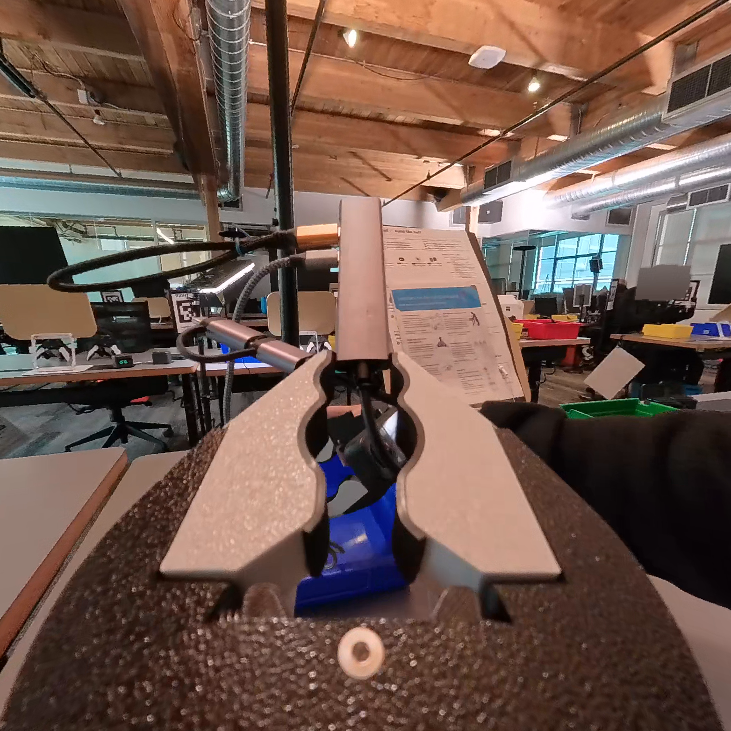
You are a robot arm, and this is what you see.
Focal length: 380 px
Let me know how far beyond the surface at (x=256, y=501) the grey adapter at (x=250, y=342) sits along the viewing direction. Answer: 3.5 inches
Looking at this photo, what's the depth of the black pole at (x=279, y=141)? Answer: 38.7 inches
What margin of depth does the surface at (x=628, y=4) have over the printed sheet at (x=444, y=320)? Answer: 105.6 inches
